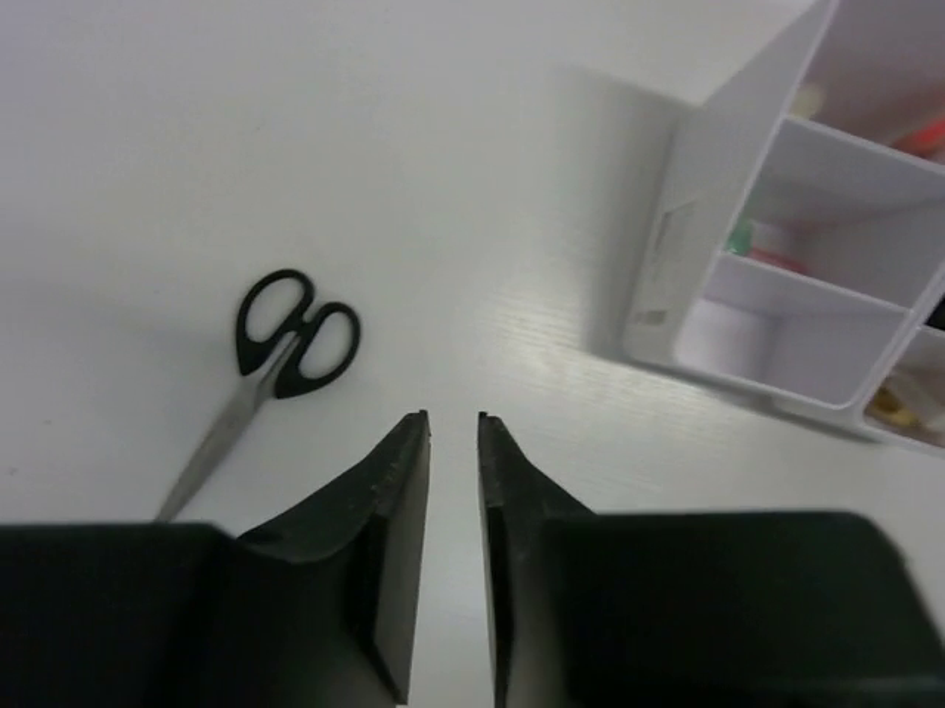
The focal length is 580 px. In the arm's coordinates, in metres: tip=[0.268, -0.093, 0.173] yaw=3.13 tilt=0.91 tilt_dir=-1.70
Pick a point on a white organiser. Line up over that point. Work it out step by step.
White organiser: at (851, 207)
Where the gripper would land: (419, 397)
Error right in the image ≈ 0.204 m
Error up in the image ≈ 0.091 m
Image right, in the arm's axes = (cos(yaw), sin(yaw)) = (cos(3.13), sin(3.13)) = (-1.000, 0.012)
Image up, in the arm's axes = (-sin(yaw), cos(yaw)) = (-0.012, -1.000)
Move = error right × image right + error up × image up = 0.204 × (-1.000, 0.012) + 0.091 × (-0.012, -1.000) = (-0.205, -0.089) m
Target = tip + move = (0.268, -0.093) + (-0.205, -0.089) = (0.063, -0.182) m
Length of the move = √((-0.205)² + (-0.089)²) = 0.223 m
Lined up before the move (within 0.02 m)? 0.223 ≥ 0.02, so no
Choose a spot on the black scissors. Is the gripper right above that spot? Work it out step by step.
Black scissors: at (284, 379)
Where the gripper would land: (419, 397)
Error right in the image ≈ -0.071 m
Error up in the image ≈ 0.010 m
Image right, in the arm's axes = (cos(yaw), sin(yaw)) = (cos(3.13), sin(3.13)) = (-1.000, 0.012)
Image up, in the arm's axes = (-sin(yaw), cos(yaw)) = (-0.012, -1.000)
Move = error right × image right + error up × image up = -0.071 × (-1.000, 0.012) + 0.010 × (-0.012, -1.000) = (0.071, -0.011) m
Target = tip + move = (0.268, -0.093) + (0.071, -0.011) = (0.339, -0.104) m
Length of the move = √(0.071² + (-0.011)²) = 0.072 m
Lined up (within 0.02 m)? 0.072 ≥ 0.02, so no
